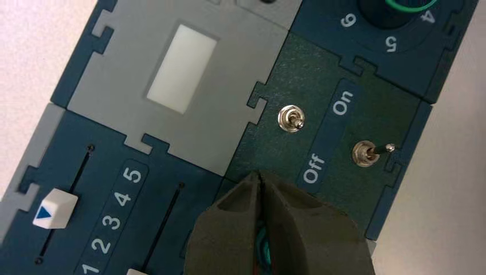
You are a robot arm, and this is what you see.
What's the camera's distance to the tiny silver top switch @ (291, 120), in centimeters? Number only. 15
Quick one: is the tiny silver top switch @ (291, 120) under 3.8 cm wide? Yes.
